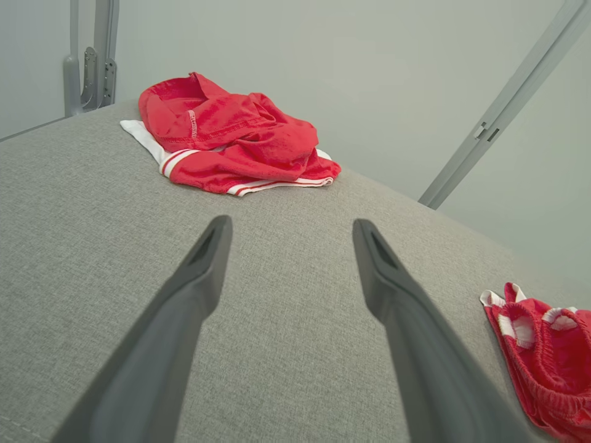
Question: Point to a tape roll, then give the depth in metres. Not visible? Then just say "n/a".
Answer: n/a

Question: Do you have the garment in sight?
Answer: Yes.

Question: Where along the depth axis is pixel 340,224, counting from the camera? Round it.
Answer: 0.35 m.

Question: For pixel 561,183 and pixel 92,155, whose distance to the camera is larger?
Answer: Pixel 561,183.

